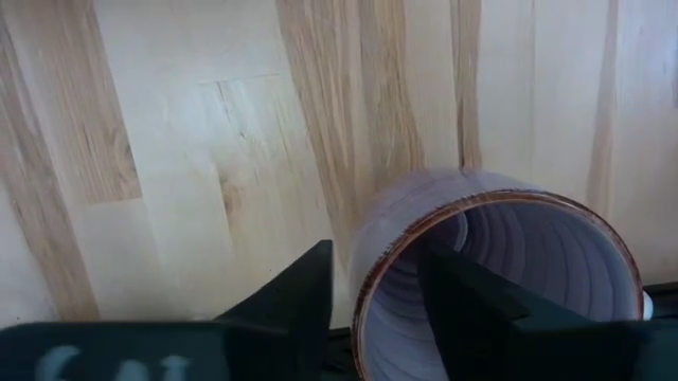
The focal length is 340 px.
Measure point x=375, y=116 to point x=119, y=144, straight line.
a. 14.4 centimeters
b. 29.6 centimeters
c. 20.7 centimeters
Answer: a
Which is at less depth: point x=613, y=275 or point x=375, y=116?
a. point x=613, y=275
b. point x=375, y=116
Answer: a
At what distance from the camera does point x=132, y=71 appear?
a. 11.3 centimeters
b. 18.2 centimeters
c. 7.1 centimeters
Answer: b
How far back from the lens is point x=614, y=33?
a. 7.3 centimeters
b. 11.8 centimeters
c. 4.5 centimeters
d. 19.0 centimeters
Answer: d
Next, the distance between point x=613, y=275 and point x=614, y=33.
a. 55.6 centimeters
b. 29.9 centimeters
c. 16.0 centimeters
Answer: c
Distance from point x=119, y=289 to point x=132, y=71?
a. 8.3 centimeters
b. 12.9 centimeters
Answer: b
what depth is point x=119, y=289 at
a. 45.5 centimeters
b. 20.8 centimeters
c. 99.3 centimeters
Answer: b
Say the depth of point x=119, y=144.
a. 9.5 centimeters
b. 19.0 centimeters
Answer: b
